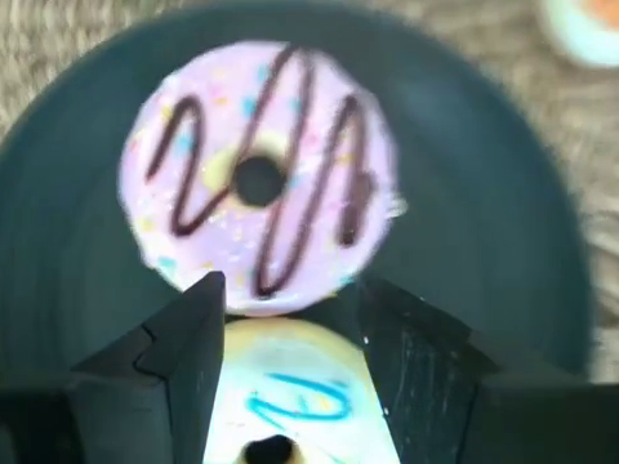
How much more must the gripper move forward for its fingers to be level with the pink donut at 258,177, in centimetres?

2.6

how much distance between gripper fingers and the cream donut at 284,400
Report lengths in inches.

1.2

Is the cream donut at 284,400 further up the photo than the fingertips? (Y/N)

N

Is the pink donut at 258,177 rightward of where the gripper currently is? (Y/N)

N

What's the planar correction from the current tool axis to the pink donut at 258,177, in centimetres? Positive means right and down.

(-1.0, -2.7)

